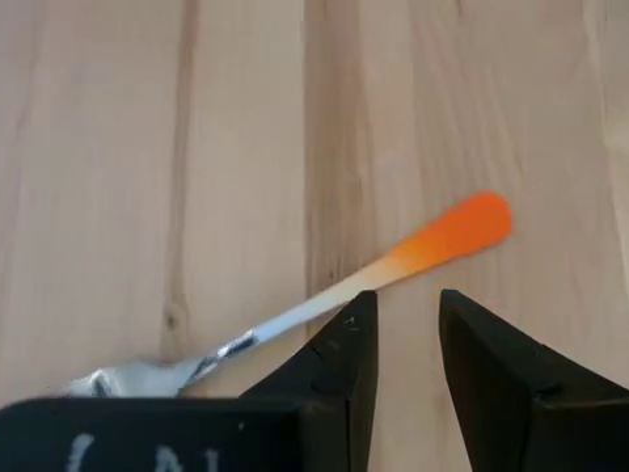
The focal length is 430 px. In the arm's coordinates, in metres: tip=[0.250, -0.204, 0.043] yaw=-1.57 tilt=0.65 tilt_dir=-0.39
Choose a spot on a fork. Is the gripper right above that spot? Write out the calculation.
Fork: at (367, 277)
Where the gripper would land: (351, 325)
Error right in the picture ≈ 0.006 m
Error up in the picture ≈ 0.018 m
Picture right, in the arm's axes = (cos(yaw), sin(yaw)) = (cos(-1.57), sin(-1.57)) = (0.001, -1.000)
Picture up, in the arm's axes = (-sin(yaw), cos(yaw)) = (1.000, 0.001)
Move = error right × picture right + error up × picture up = 0.006 × (0.001, -1.000) + 0.018 × (1.000, 0.001) = (0.018, -0.006) m
Goal = tip + move = (0.250, -0.204) + (0.018, -0.006) = (0.268, -0.210) m
Distance to move = √(0.018² + (-0.006)²) = 0.019 m
Lined up (within 0.02 m)? 0.019 < 0.02, so yes
